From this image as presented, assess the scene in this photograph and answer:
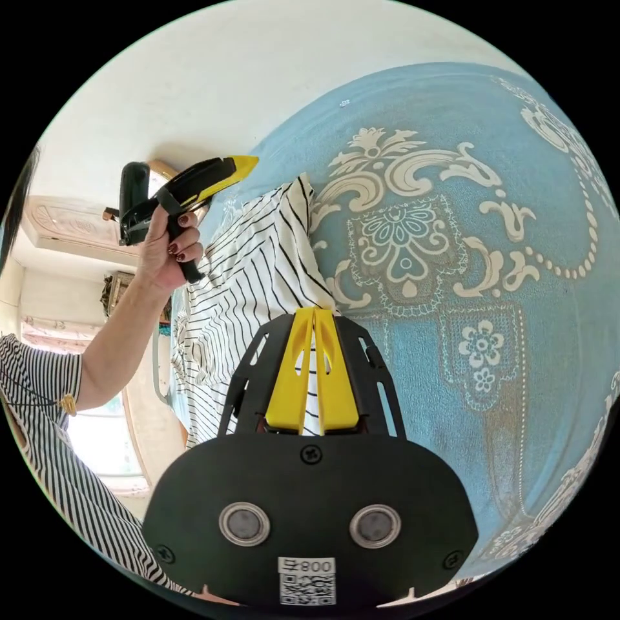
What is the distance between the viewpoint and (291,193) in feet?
0.649

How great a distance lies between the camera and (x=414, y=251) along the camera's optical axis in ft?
0.453

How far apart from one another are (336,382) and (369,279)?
11.7 cm

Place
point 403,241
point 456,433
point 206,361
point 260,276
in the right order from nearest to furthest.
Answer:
point 456,433 < point 403,241 < point 260,276 < point 206,361

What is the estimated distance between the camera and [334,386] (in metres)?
0.071

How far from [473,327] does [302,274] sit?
0.530 ft

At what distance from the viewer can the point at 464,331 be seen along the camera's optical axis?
4.25 inches

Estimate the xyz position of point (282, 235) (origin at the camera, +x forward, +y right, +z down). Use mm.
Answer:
(208, -38, -99)

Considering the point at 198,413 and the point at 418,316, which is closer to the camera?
the point at 418,316

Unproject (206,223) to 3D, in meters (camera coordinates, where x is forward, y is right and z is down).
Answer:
(0.518, -0.371, -0.320)

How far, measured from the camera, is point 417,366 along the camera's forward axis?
12.8 centimetres

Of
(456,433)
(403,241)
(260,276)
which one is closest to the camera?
(456,433)

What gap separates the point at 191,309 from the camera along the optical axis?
1.554 ft

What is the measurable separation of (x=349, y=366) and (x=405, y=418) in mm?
99

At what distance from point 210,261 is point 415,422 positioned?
1.710ft

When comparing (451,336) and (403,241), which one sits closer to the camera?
(451,336)

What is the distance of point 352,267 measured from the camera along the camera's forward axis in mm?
175

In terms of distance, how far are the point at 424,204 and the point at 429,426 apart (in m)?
0.196

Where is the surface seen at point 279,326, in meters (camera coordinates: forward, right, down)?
(0.101, -0.019, 0.006)

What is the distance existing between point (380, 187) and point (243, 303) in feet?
0.816

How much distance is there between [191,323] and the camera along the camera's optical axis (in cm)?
46.1

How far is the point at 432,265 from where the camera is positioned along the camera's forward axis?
0.128 meters

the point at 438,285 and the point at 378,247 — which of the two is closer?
the point at 438,285
